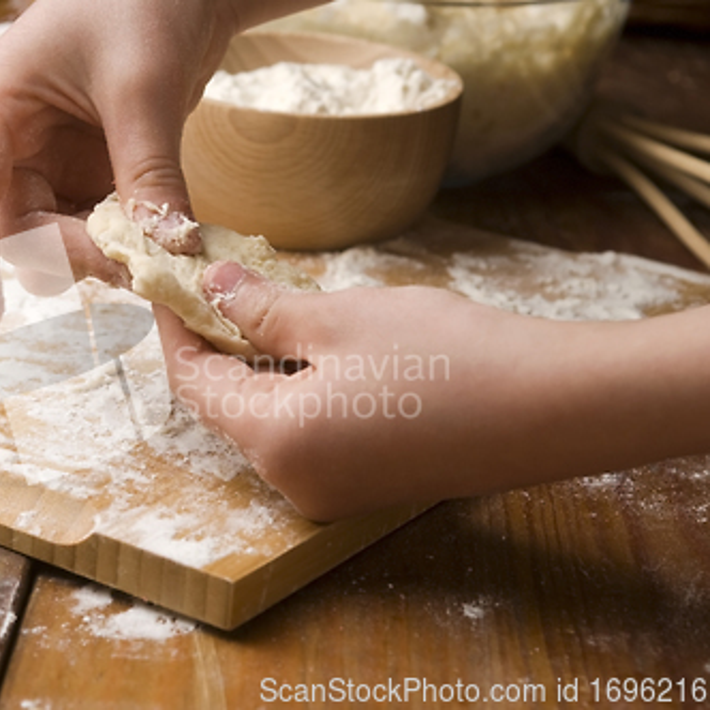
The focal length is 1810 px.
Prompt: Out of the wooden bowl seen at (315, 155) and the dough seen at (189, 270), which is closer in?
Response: the dough

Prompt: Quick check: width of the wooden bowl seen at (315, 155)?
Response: 11 cm

